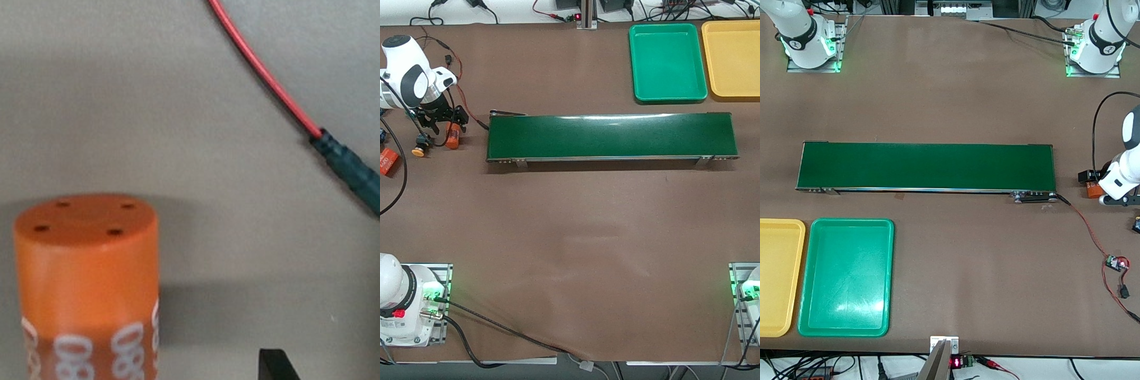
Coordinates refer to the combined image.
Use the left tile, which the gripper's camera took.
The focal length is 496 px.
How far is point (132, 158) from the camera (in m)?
0.173
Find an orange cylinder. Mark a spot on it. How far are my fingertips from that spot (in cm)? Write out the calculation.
Where the fingertips would meet: at (116, 361), depth ≈ 16.4 cm
Orange cylinder: at (87, 341), depth ≈ 14.4 cm
Ahead = object depth - fingertip depth = 14.4 - 16.4 = -2.0 cm
Right of the fingertips ≈ -0.7 cm
Down from the fingertips ≈ -1.4 cm
Total distance = √(ahead² + right² + down²) = √((-2.0)² + (-0.7)² + (-1.4)²) = 2.5 cm
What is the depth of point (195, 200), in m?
0.179
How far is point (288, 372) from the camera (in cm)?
13.3
